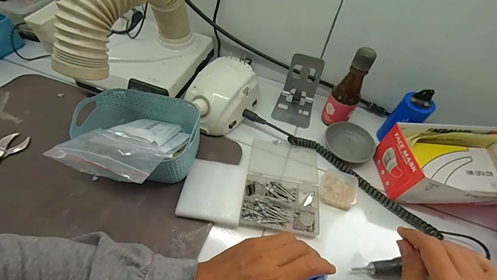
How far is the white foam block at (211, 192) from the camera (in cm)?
38.7
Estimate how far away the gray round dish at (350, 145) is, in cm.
45.7
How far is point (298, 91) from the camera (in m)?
0.442
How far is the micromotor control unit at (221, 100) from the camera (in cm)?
47.2
